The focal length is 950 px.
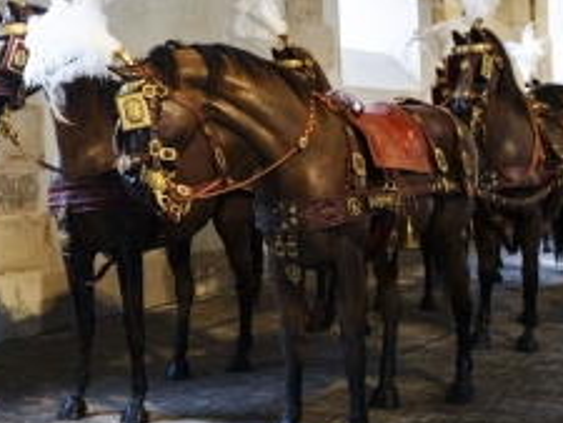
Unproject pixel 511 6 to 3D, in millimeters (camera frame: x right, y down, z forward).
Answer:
(3614, -3301, 15821)

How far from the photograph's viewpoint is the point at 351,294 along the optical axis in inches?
149

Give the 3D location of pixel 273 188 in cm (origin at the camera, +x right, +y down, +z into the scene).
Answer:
(-3, -9, 368)

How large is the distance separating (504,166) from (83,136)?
262 centimetres

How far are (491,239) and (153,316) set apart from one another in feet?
8.20

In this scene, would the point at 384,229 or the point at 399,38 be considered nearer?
the point at 384,229

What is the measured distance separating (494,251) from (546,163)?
2.20 feet

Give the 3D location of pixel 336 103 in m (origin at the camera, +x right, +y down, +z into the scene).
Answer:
(0.22, -0.45, 4.01)

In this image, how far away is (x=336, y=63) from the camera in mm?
10288

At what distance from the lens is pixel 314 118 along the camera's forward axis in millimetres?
3731

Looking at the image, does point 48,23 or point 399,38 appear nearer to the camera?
point 48,23

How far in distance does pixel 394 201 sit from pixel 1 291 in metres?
2.93

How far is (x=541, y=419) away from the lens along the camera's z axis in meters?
4.49

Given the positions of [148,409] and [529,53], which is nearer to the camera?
[148,409]

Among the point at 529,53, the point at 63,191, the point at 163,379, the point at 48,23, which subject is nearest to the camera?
the point at 48,23

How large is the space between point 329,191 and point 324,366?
203cm

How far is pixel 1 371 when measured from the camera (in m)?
5.14

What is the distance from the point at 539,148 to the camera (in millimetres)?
5857

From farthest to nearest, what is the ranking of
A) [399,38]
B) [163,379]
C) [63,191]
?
[399,38] → [163,379] → [63,191]

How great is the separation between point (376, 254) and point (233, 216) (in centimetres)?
137

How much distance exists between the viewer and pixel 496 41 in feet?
18.1

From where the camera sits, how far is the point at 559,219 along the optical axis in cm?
766

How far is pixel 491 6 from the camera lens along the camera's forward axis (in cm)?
547
